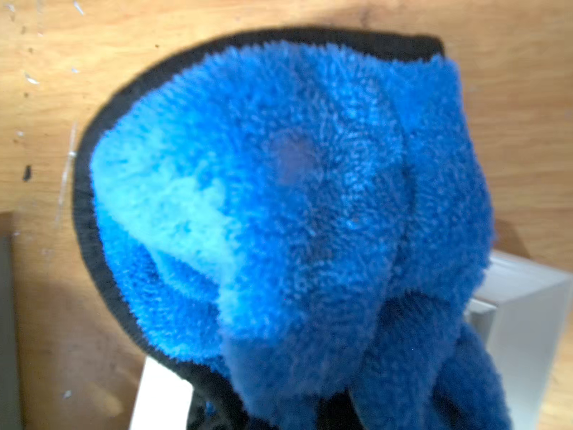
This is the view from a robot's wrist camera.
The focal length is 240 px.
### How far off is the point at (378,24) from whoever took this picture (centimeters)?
10.6

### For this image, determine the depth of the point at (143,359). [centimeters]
12.7

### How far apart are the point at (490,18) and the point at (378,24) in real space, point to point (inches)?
1.7

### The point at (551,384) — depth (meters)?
0.092

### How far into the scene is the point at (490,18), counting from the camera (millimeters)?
98

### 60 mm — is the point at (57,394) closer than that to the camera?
No.

